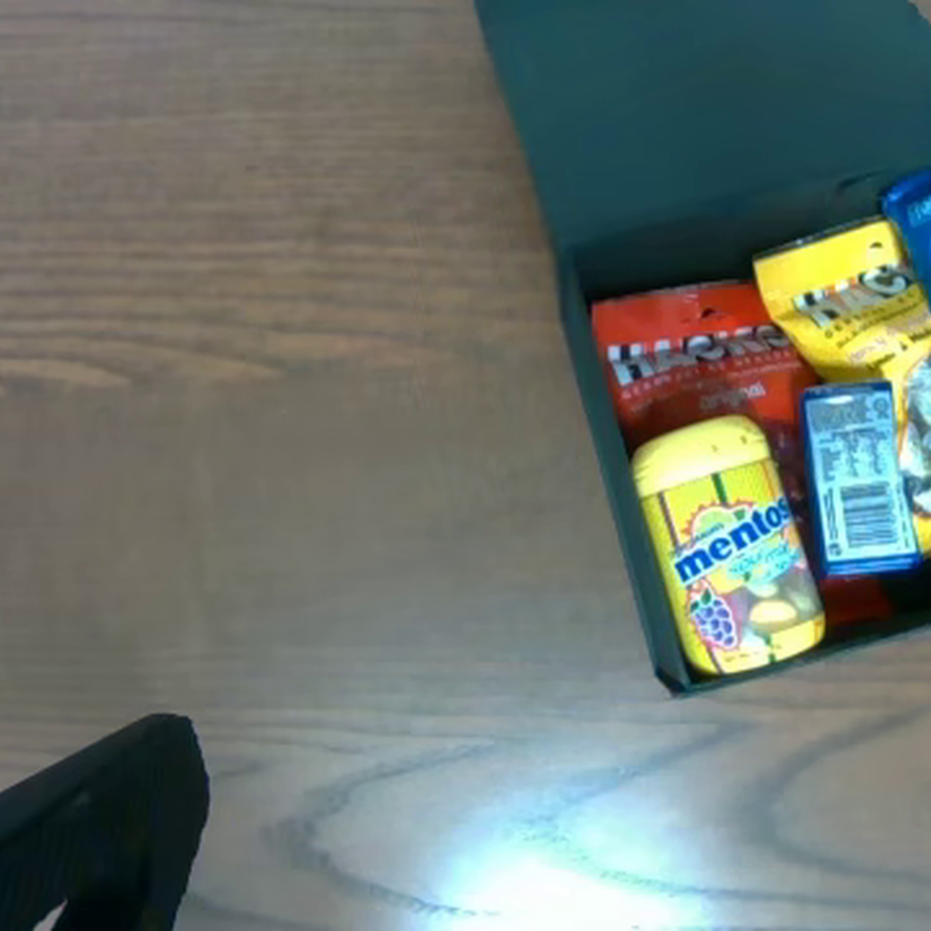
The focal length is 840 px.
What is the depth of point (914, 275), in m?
0.37
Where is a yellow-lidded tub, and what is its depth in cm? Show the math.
Pixel: (722, 528)
Edge pixels: (691, 428), (763, 663)
Apparent size = sqrt((763 - 691)^2 + (663 - 428)^2) = 246 px
Actual size: about 9.0 cm
Distance from the camera = focal length * actual size / apparent size = 840 * 9.0 / 246 = 30.7 cm
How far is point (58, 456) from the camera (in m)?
0.40
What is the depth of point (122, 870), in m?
0.08
